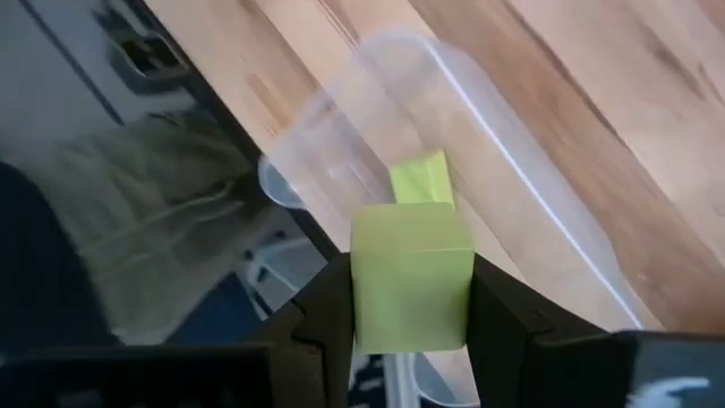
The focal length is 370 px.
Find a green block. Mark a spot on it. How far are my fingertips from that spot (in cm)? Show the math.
Where the fingertips would meet: at (405, 267), depth ≈ 10.9 cm
Green block: at (411, 255), depth ≈ 8.5 cm
Ahead = object depth - fingertip depth = 8.5 - 10.9 = -2.4 cm
Right of the fingertips ≈ -0.1 cm
Down from the fingertips ≈ -0.7 cm
Total distance = sqrt(ahead^2 + right^2 + down^2) = sqrt((-2.4)^2 + (-0.1)^2 + (-0.7)^2) = 2.5 cm
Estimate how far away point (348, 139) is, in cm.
29.0
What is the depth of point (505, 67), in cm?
21.8
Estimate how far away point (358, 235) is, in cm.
9.4
